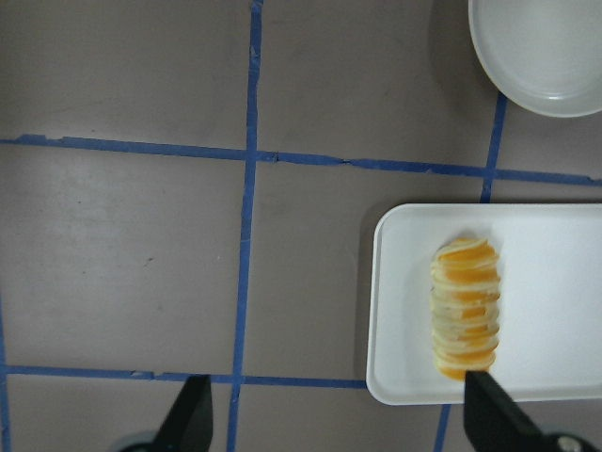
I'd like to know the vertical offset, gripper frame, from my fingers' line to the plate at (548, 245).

Moving 5mm up aligns it.

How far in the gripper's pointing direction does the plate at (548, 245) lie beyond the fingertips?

It's 295mm.

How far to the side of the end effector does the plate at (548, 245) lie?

242mm to the right or so.

